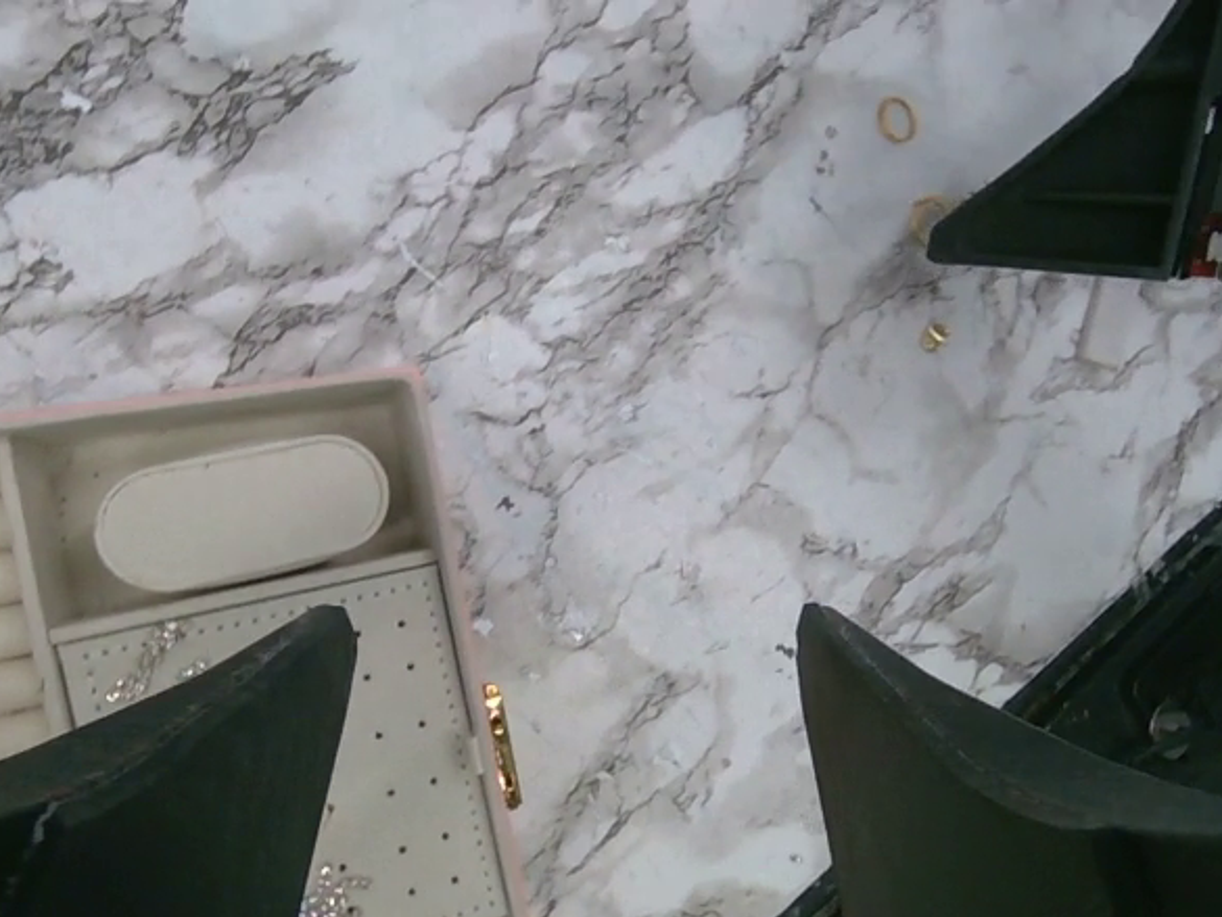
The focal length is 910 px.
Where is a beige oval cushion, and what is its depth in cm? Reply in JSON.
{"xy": [247, 512], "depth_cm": 23.1}
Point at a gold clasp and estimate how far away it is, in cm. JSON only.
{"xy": [494, 694], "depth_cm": 26.6}
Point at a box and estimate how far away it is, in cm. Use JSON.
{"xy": [7, 479], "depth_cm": 21.7}
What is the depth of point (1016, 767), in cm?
8.1
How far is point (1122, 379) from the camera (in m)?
0.47
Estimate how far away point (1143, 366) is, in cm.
47.6
